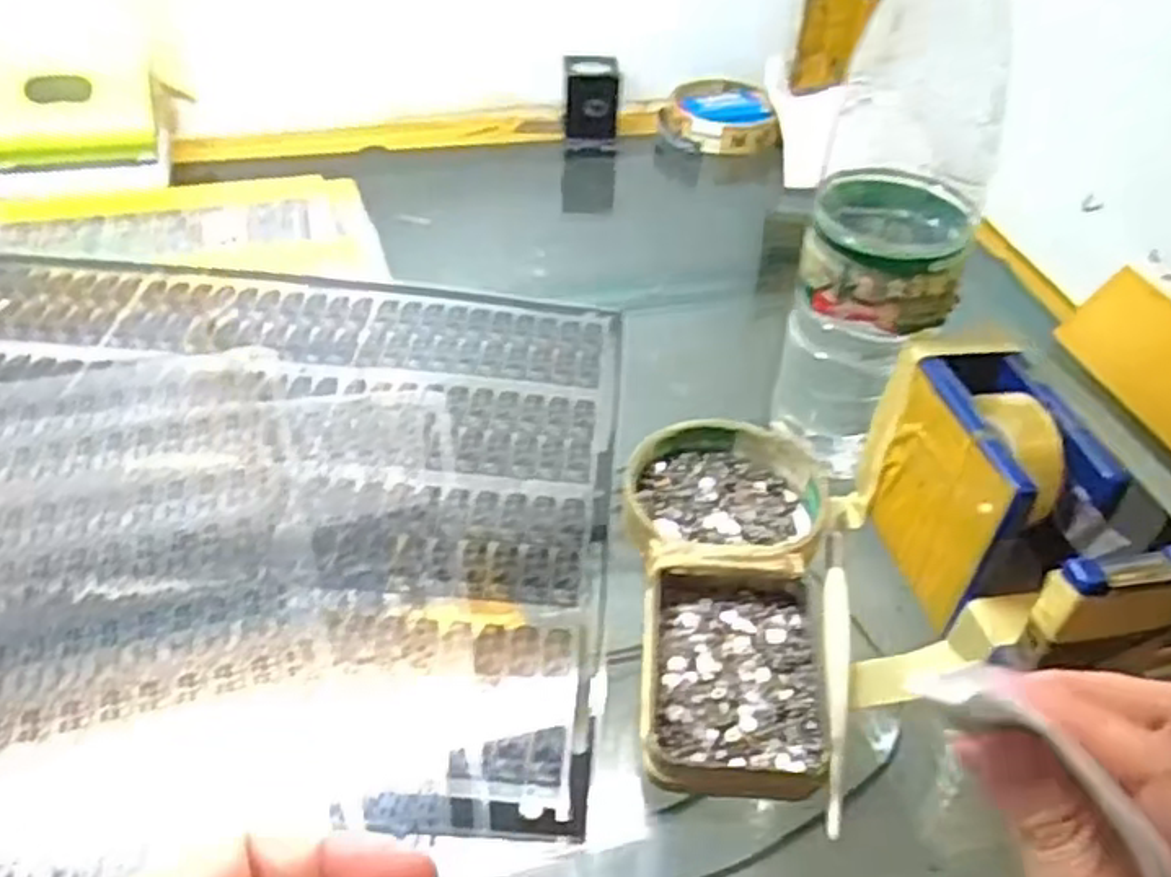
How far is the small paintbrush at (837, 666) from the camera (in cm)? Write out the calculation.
Edges: (837, 531), (835, 838)
Actual span across the view ≈ 11.2 cm
Span in the image = √((837 - 835)² + (838 - 531)²) = 307 px
Focal length ≈ 950 px
Distance from the camera = focal length · actual span / span in the image = 950 · 11.2 / 307 = 34.7 cm
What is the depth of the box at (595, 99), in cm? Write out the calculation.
Edges: (591, 55), (590, 142)
Actual span across the view ≈ 6.1 cm
Span in the image = √((591 - 590)² + (142 - 55)²) = 87 px
Distance from the camera = focal length · actual span / span in the image = 950 · 6.1 / 87 = 66.6 cm
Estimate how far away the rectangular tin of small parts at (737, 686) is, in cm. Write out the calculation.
Edges: (737, 573), (737, 797)
Actual span across the view ≈ 7.9 cm
Span in the image = 797 - 573 = 224 px
Distance from the camera = focal length · actual span / span in the image = 950 · 7.9 / 224 = 33.5 cm
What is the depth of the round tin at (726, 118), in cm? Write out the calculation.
Edges: (658, 121), (778, 121)
Actual span across the view ≈ 8.7 cm
Span in the image = 778 - 658 = 120 px
Distance from the camera = focal length · actual span / span in the image = 950 · 8.7 / 120 = 68.9 cm
